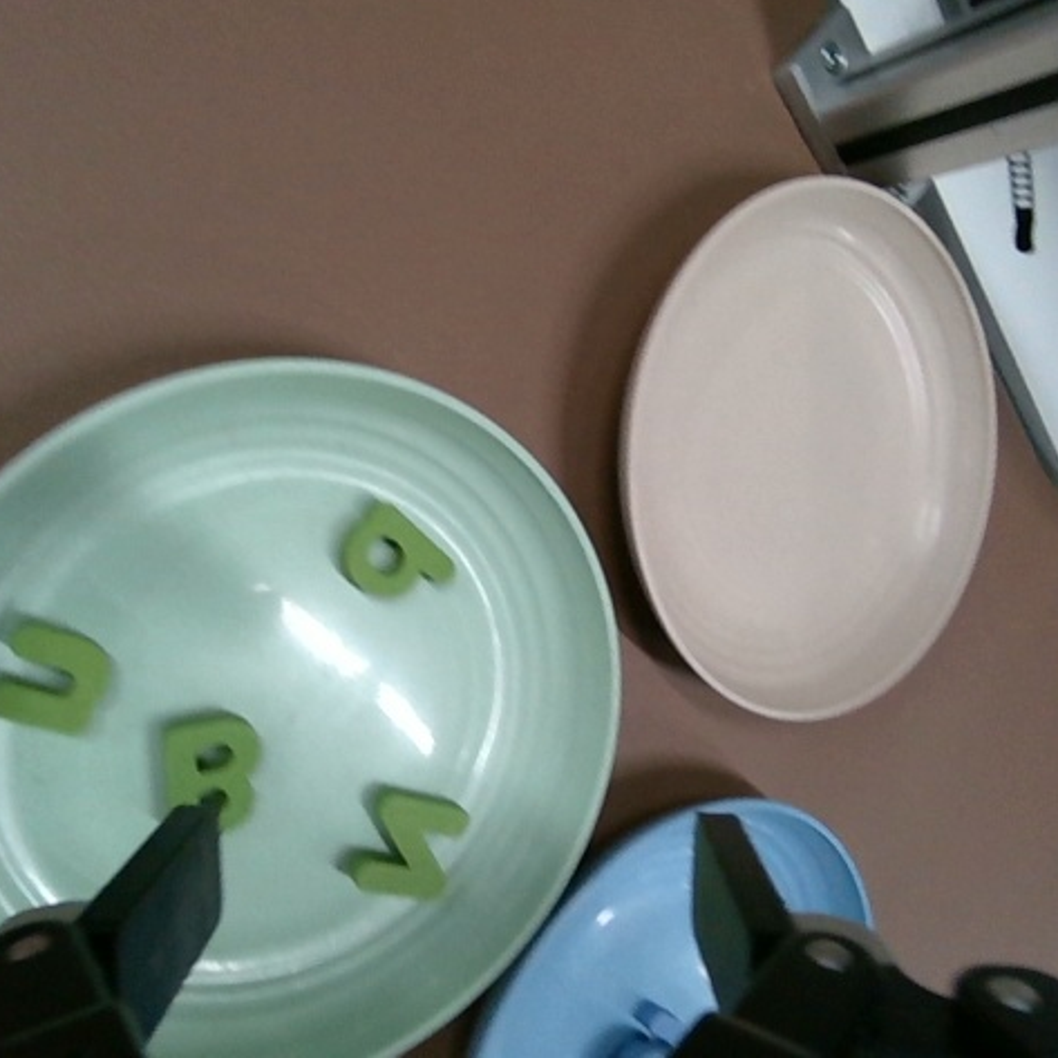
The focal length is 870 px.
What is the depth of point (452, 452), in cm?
24.9
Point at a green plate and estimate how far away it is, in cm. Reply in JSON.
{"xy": [175, 531], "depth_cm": 22.6}
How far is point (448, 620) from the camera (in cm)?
26.8
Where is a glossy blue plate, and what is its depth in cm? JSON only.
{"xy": [618, 956], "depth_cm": 32.2}
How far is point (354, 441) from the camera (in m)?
0.24
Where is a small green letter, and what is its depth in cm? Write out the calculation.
Position in the image: (209, 750)
Endpoints: (166, 771), (251, 771)
Apparent size = 251 - 166 = 85 px
Physical size: about 2.2 cm
Depth = focal length * physical size / apparent size = 870 * 2.2 / 85 = 22.5 cm
